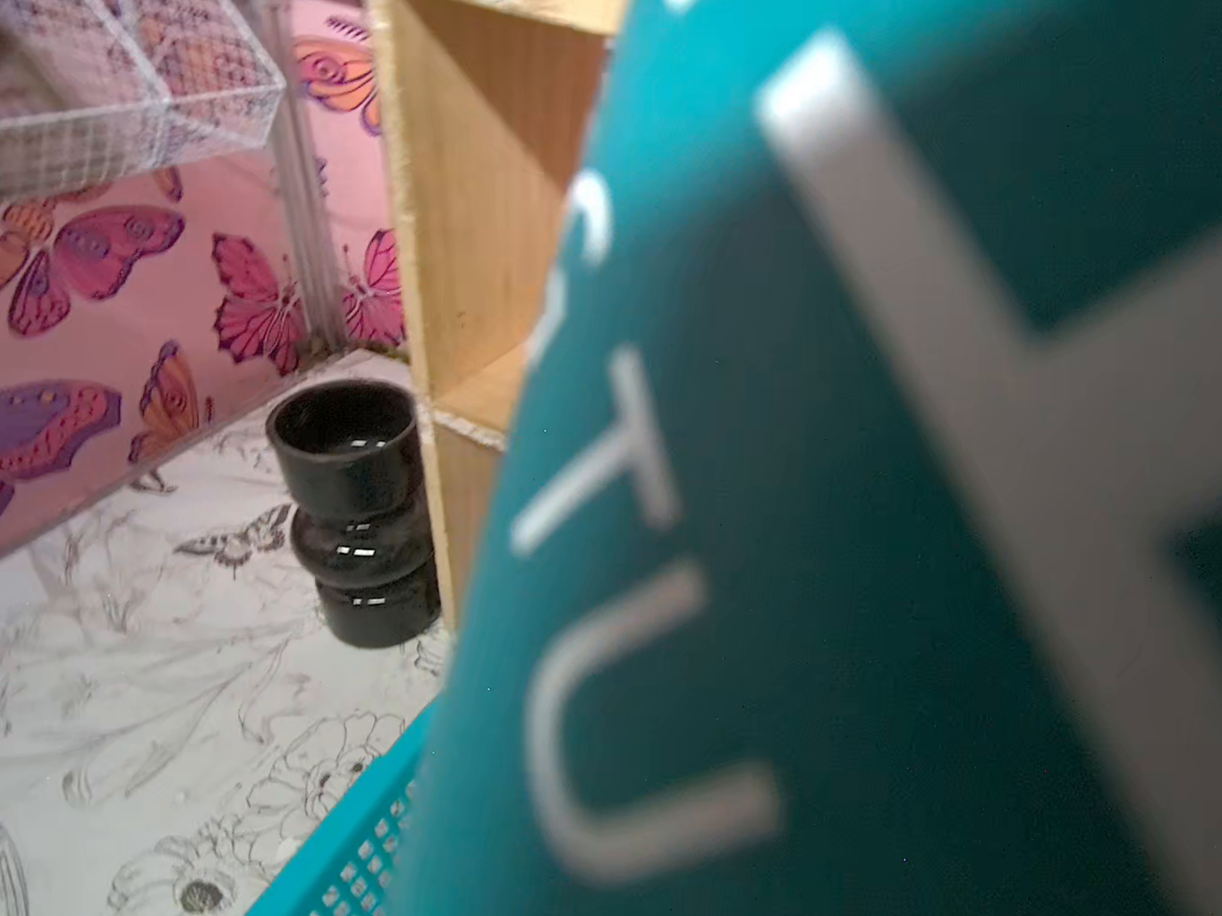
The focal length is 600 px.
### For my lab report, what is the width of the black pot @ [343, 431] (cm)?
9.2 centimetres

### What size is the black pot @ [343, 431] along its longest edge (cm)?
19.2 centimetres

